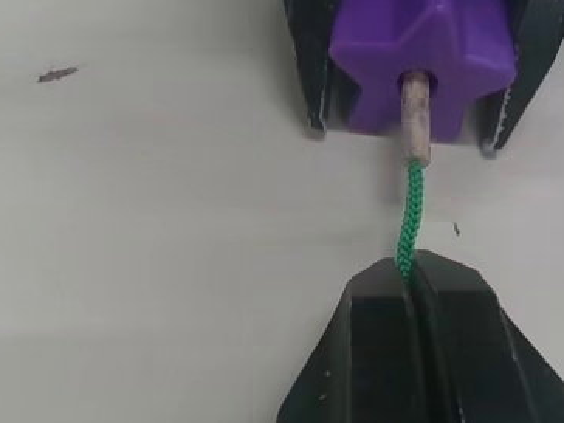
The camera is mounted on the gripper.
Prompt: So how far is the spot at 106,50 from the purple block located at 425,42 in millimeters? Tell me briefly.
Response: approx 65 millimeters

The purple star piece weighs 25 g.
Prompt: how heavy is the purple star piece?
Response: It weighs 25 g.

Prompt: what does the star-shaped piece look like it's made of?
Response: Smooth, glossy plastic by the look

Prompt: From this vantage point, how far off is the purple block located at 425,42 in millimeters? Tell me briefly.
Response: Around 94 millimeters.

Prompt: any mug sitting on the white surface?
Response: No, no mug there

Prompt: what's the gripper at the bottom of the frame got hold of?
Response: It's pinching a green braided cord.

